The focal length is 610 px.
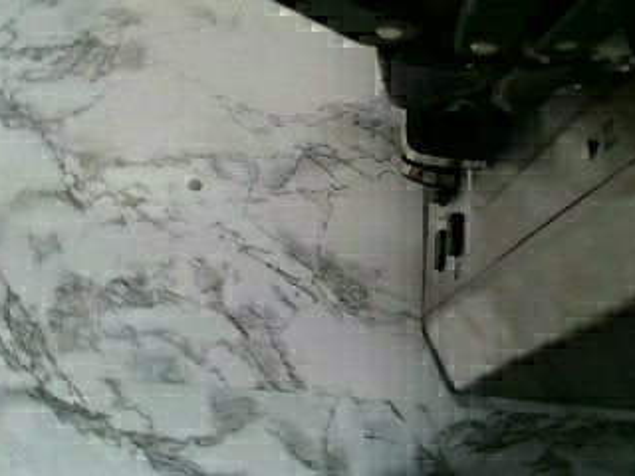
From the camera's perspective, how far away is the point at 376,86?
307 millimetres

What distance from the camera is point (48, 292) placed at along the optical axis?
9.73 inches

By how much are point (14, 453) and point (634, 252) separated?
0.21 meters

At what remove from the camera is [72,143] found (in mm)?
272

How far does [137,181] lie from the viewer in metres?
0.27

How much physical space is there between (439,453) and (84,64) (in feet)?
0.76

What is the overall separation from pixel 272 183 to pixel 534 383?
140 mm

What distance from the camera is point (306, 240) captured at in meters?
0.27

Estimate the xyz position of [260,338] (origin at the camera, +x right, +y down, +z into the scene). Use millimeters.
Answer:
(-23, 41, 253)

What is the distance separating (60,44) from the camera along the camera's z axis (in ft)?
0.95

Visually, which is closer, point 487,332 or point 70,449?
point 487,332

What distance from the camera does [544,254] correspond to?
155 millimetres

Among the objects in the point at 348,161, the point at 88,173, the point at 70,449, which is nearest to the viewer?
the point at 70,449

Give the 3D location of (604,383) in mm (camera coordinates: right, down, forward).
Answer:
(98, 50, 207)

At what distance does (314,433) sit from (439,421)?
0.05 metres

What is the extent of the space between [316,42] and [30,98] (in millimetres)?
136

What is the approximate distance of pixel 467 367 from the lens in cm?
21.1

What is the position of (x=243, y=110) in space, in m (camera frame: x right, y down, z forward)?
(-0.035, -0.061, 0.291)

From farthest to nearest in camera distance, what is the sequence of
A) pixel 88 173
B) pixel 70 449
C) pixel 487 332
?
pixel 88 173 > pixel 70 449 > pixel 487 332

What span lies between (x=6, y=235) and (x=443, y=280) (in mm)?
175

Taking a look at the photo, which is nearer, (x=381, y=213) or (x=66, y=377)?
(x=66, y=377)

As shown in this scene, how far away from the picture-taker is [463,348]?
20.9cm
